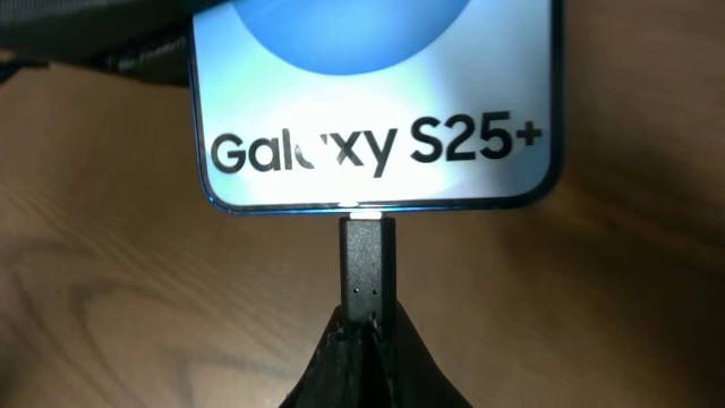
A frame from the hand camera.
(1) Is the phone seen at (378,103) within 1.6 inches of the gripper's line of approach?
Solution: no
